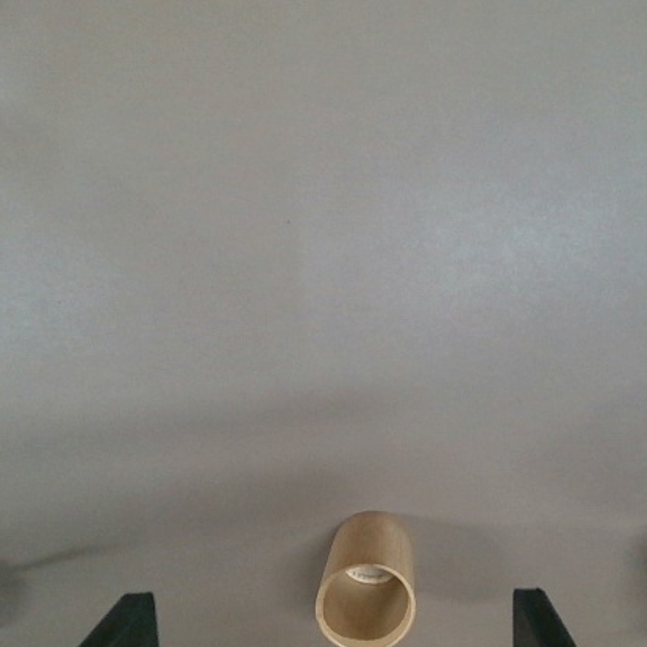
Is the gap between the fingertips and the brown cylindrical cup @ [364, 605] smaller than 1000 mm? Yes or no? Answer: yes
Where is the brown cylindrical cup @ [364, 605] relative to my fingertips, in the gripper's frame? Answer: 3 mm right / 197 mm down / 377 mm forward
